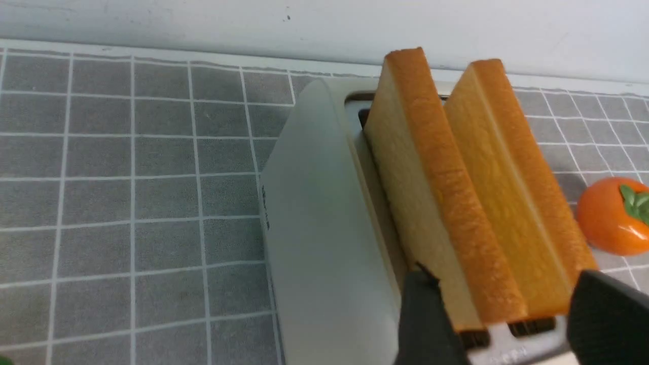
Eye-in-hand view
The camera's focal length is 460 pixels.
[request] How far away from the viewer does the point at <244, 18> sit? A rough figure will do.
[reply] About 42 cm
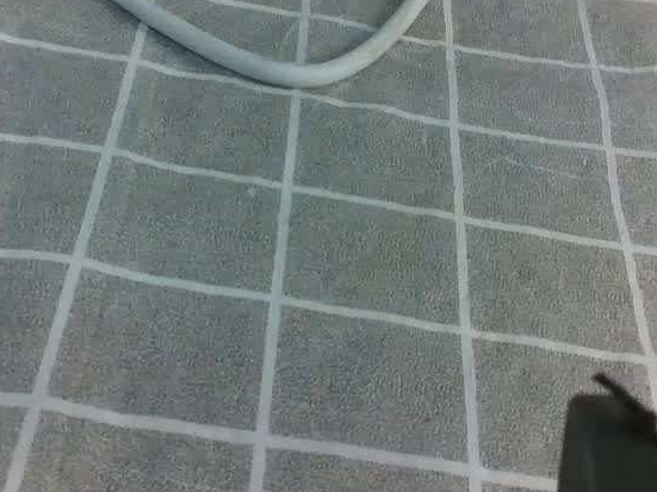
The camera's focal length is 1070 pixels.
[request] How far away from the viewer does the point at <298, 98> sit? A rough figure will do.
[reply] About 30 cm
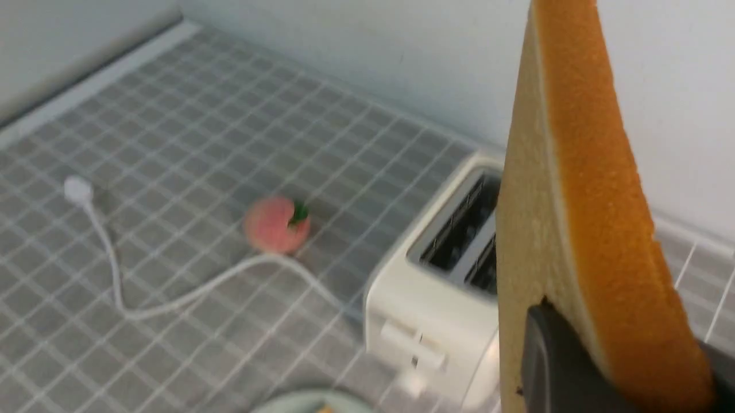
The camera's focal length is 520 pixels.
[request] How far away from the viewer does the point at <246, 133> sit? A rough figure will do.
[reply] About 78 cm
